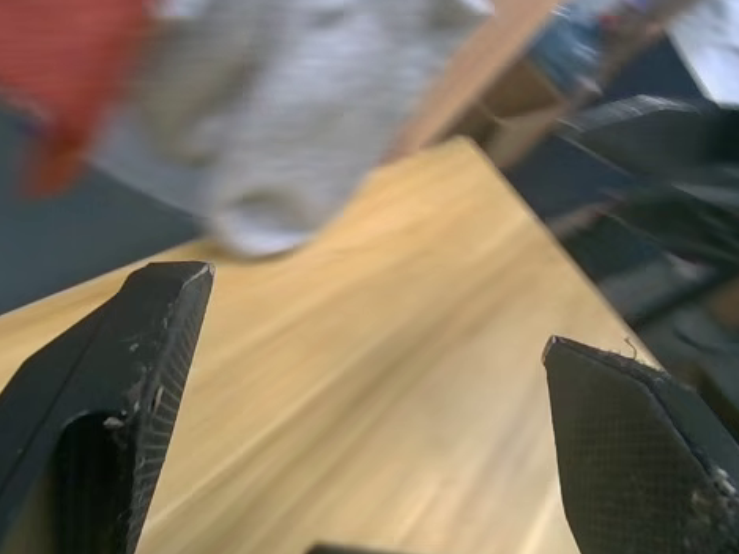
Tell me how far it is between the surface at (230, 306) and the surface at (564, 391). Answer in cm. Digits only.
23.6
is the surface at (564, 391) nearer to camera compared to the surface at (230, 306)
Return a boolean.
True
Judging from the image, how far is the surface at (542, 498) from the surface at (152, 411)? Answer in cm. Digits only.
32.5
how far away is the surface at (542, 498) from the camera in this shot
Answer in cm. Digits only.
34.9
